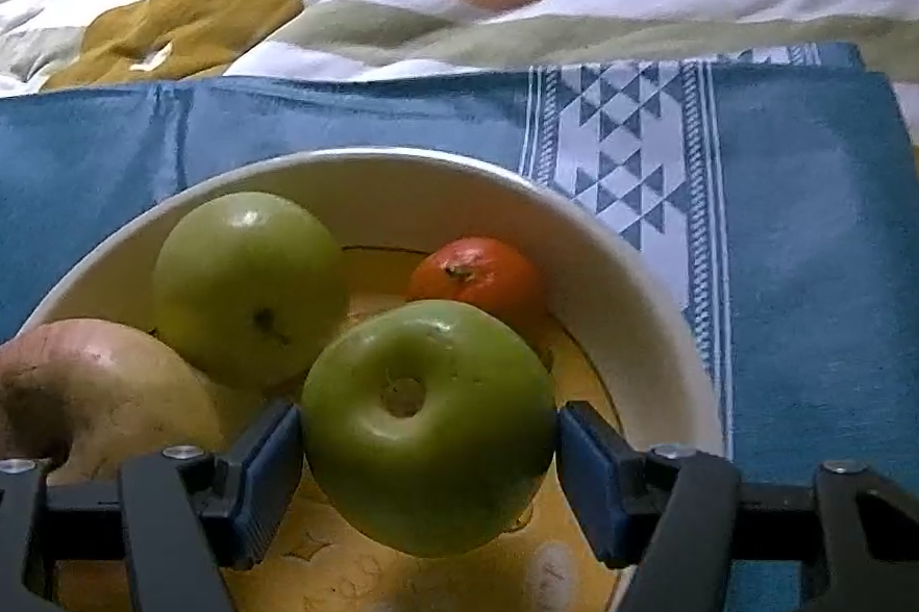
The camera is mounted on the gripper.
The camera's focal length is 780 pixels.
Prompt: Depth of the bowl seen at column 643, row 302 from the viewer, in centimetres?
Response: It's roughly 19.0 cm from the lens.

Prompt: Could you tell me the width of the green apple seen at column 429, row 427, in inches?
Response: The green apple seen at column 429, row 427: about 1.8 in.

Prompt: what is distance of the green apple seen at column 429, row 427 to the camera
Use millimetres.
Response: 128 mm from the camera.

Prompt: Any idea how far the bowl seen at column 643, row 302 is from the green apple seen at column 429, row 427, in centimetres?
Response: Approximately 8.4 cm.

